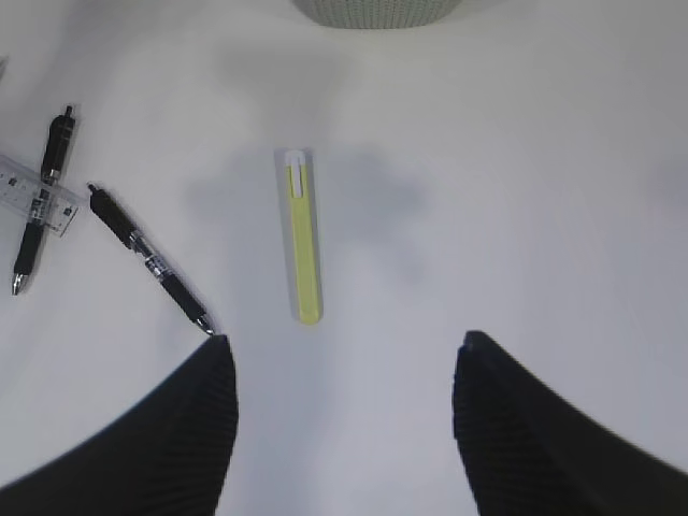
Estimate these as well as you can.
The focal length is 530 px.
Input: Estimate the left/right move needed to align the gripper with the black pen seen at (103, 204). Use cm. No need to be exact. Number only. Positive means right.
Output: -17
Input: how far is the black pen seen at (103, 204) in front of gripper along the direction its pointing
Use cm. No need to be exact. Number only.
Output: 27
